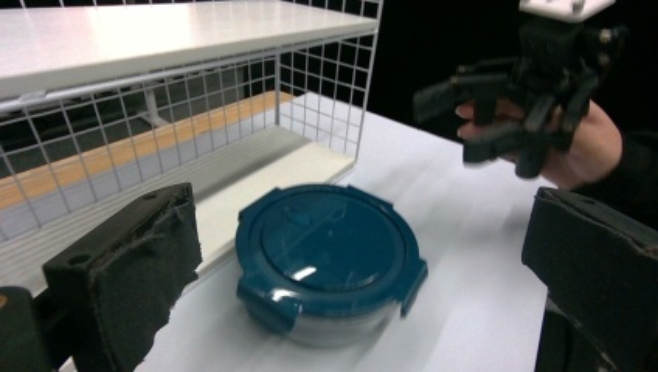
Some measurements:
The breadth of the container is about 6 inches.
